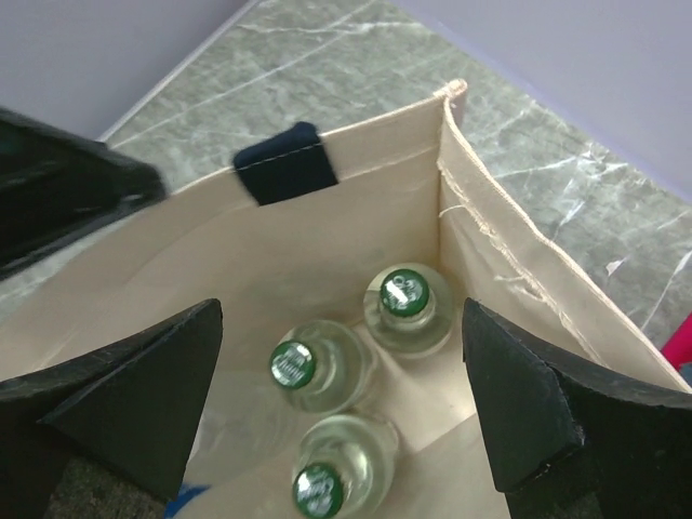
[request] Compared with the green Chang cap at (292, 364), which side is the canvas bag at (414, 197) on in the image, left or right?
a) left b) right
[reply] b)
[request] Compared to the green Chang cap at (292, 364), is the canvas bag at (414, 197) down or up on screen?
a) down b) up
[reply] b)
